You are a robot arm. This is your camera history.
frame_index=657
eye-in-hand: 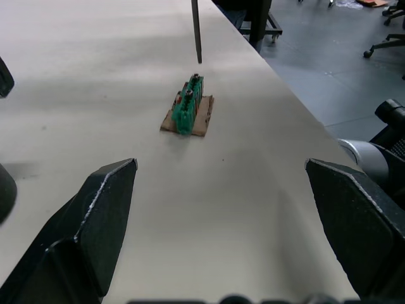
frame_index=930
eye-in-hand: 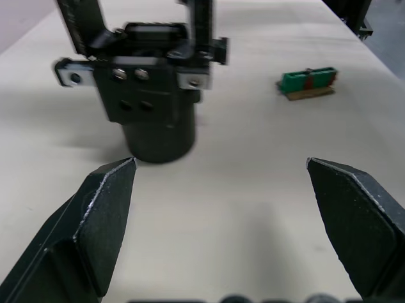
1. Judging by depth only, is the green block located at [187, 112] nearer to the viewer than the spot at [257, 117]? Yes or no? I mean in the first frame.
yes
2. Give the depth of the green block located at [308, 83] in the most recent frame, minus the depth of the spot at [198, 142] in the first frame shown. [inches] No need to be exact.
2 inches
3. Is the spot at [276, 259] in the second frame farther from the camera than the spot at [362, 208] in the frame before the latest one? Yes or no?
yes
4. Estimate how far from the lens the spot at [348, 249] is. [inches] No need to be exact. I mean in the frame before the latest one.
3 inches
